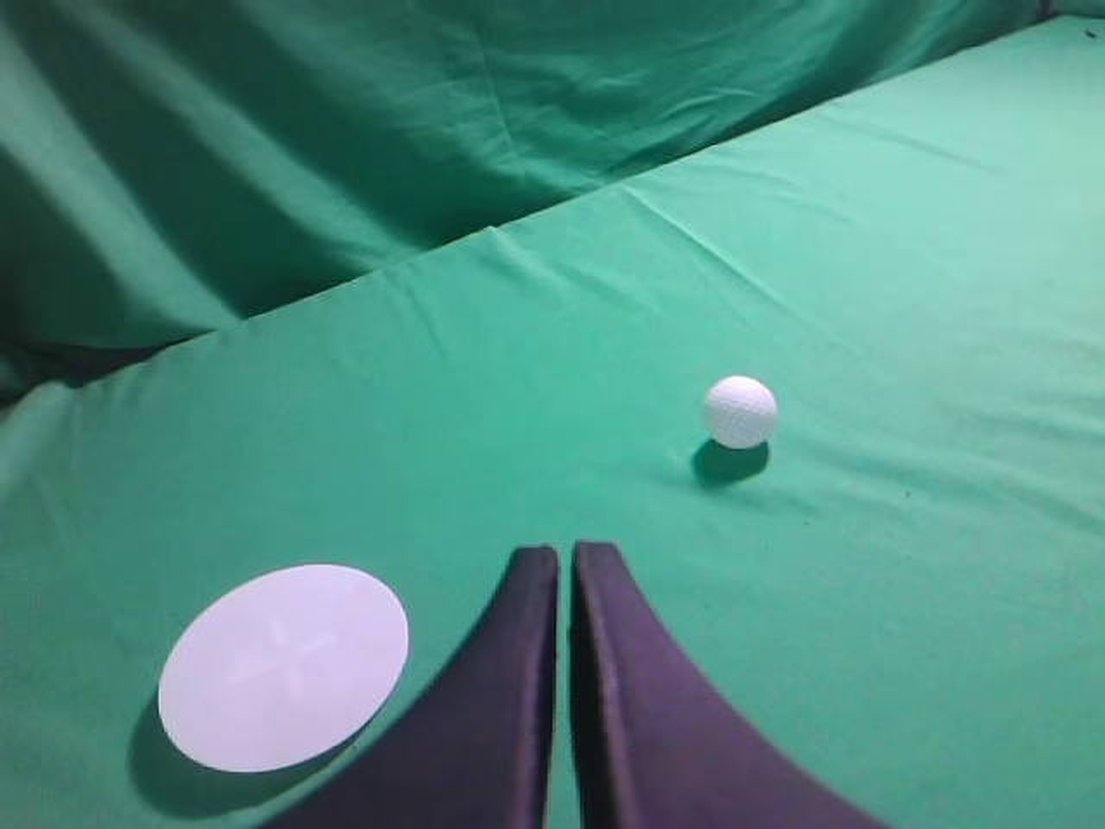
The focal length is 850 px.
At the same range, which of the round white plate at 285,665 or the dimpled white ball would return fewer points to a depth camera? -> The dimpled white ball
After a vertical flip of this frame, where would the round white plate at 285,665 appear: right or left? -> Left
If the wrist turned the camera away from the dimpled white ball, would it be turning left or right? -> Left
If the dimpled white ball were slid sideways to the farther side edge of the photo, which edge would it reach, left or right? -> Left
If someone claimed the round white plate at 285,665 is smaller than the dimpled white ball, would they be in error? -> Yes
